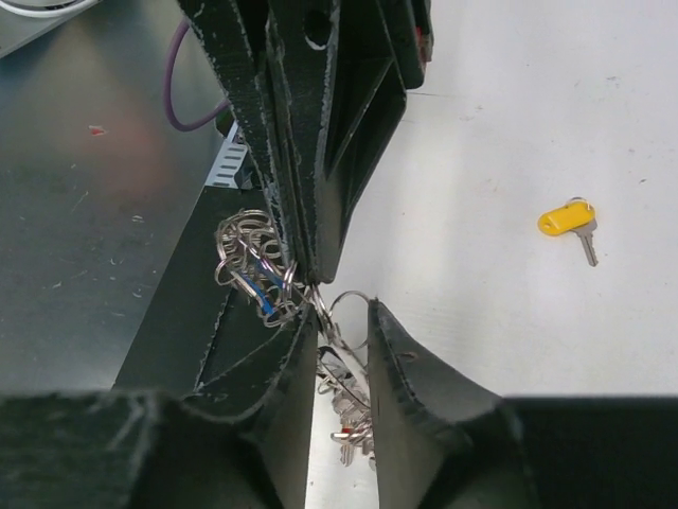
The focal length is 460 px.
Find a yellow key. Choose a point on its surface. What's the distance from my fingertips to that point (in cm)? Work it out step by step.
Where the fingertips would meet: at (342, 313), depth ≈ 14.9 cm
Yellow key: at (574, 214), depth ≈ 38.2 cm
Forward = object depth - fingertip depth = 38.2 - 14.9 = 23.3 cm
Right of the fingertips ≈ 19.3 cm
Down from the fingertips ≈ -5.4 cm
Total distance = sqrt(forward^2 + right^2 + down^2) = sqrt(23.3^2 + 19.3^2 + (-5.4)^2) = 30.7 cm
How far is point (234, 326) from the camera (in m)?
0.372
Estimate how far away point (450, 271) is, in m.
0.377
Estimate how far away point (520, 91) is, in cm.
47.4
